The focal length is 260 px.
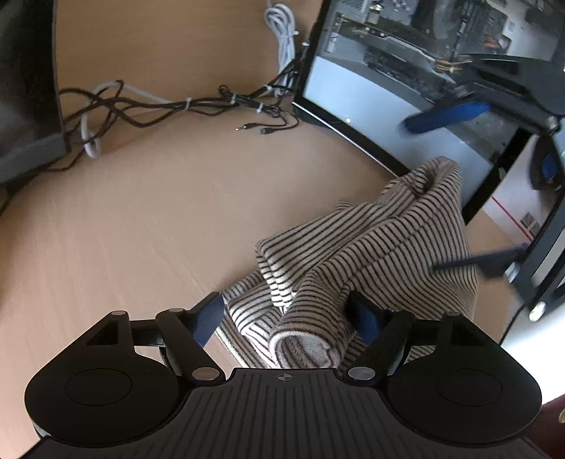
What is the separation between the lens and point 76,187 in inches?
8.70

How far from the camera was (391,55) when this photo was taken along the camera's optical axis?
0.929ft

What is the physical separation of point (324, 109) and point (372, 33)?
155mm

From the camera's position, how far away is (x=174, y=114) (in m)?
0.347

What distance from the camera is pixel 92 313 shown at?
0.498 feet

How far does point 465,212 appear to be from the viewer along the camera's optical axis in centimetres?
27.9

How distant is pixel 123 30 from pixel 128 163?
185 mm

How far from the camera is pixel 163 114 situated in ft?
1.062

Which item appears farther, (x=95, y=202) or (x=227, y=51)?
(x=227, y=51)

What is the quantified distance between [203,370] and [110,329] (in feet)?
0.136

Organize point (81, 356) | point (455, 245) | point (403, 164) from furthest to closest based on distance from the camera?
point (403, 164), point (455, 245), point (81, 356)

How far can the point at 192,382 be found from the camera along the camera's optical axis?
0.057m

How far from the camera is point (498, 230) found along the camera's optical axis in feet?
1.252

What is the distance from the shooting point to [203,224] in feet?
0.769

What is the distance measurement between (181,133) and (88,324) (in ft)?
0.878

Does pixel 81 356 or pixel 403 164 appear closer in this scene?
pixel 81 356

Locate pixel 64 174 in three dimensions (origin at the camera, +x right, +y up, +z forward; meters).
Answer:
(-0.260, 0.065, 0.227)

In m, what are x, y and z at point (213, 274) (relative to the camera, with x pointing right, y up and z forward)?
(-0.057, -0.035, 0.204)

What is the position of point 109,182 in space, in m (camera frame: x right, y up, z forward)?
(-0.190, 0.052, 0.239)

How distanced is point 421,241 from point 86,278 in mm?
250

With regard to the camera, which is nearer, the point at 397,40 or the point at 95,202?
the point at 95,202

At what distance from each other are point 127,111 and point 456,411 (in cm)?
40.8

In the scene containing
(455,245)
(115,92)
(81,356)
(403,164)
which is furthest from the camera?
(403,164)
